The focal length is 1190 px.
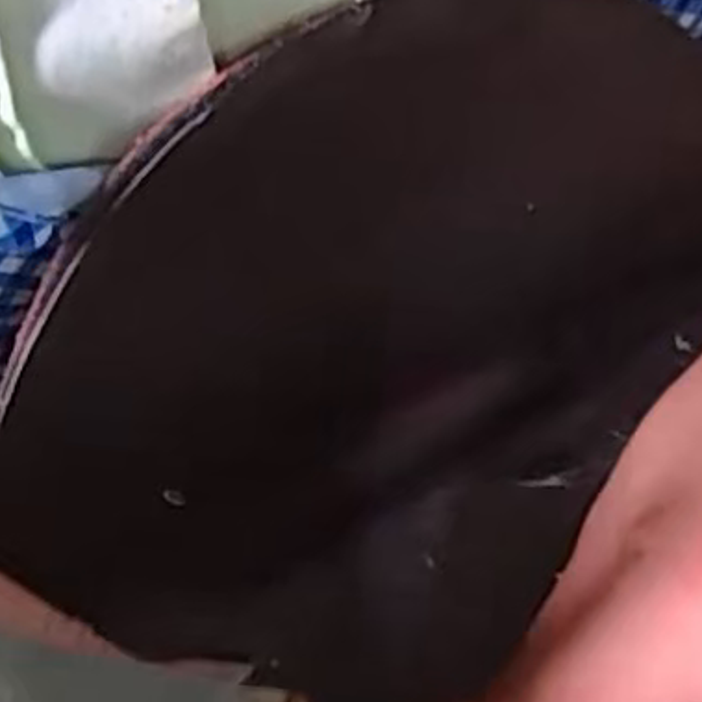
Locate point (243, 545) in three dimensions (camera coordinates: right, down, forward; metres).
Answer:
(-0.021, 0.038, 0.229)

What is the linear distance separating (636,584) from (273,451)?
0.245 ft

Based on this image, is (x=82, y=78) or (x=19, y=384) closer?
(x=82, y=78)

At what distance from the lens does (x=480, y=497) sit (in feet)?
0.810

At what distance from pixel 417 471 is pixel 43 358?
84mm

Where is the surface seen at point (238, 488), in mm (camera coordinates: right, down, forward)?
(-21, 26, 224)

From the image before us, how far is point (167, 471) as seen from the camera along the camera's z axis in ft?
0.711

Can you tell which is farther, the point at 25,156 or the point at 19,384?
the point at 19,384

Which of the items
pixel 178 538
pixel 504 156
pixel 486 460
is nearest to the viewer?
pixel 504 156

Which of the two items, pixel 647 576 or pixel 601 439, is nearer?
pixel 647 576

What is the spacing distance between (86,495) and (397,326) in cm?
6.4

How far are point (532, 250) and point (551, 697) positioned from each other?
79 millimetres

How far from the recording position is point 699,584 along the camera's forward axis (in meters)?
0.169

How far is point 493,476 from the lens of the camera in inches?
9.75

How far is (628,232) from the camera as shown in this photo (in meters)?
0.225

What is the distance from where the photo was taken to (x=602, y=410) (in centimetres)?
25.2

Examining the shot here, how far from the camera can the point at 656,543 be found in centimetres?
18.0

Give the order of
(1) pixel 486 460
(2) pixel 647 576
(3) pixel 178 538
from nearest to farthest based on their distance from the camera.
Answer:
(2) pixel 647 576
(3) pixel 178 538
(1) pixel 486 460

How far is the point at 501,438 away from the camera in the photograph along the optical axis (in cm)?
24.5

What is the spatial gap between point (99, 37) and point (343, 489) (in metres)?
0.108

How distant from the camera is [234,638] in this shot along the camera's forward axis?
0.231 metres

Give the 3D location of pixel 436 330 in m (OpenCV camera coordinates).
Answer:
(0.016, -0.004, 0.222)

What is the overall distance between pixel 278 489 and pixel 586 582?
0.199 ft
